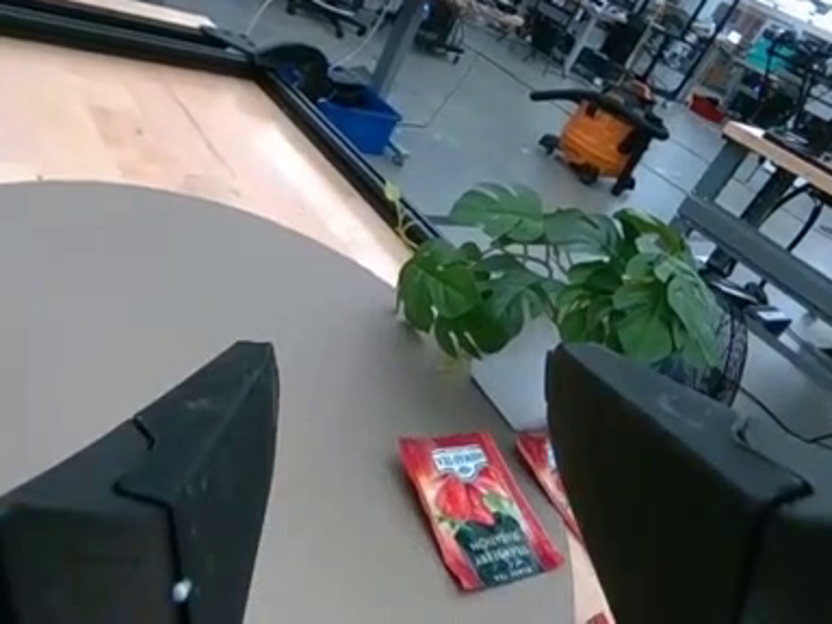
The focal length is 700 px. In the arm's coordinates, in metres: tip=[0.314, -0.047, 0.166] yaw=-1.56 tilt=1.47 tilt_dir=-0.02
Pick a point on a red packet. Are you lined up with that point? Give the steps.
Red packet: pixel (497, 549)
Spot straight below the gripper: below the image
Gap right in the image ≈ 0.127 m
Gap up in the image ≈ 0.134 m
Image right, in the arm's axes = (cos(yaw), sin(yaw)) = (cos(-1.56), sin(-1.56)) = (0.011, -1.000)
Image up, in the arm's axes = (-sin(yaw), cos(yaw)) = (1.000, 0.011)
Move = gap right * image right + gap up * image up = 0.127 * (0.011, -1.000) + 0.134 * (1.000, 0.011) = (0.135, -0.126) m
New position = tip + move = (0.314, -0.047) + (0.135, -0.126) = (0.449, -0.173) m
Length of the move = sqrt(0.135^2 + (-0.126)^2) = 0.185 m
Lined up (within 0.02 m)? 0.185 >= 0.02, so no
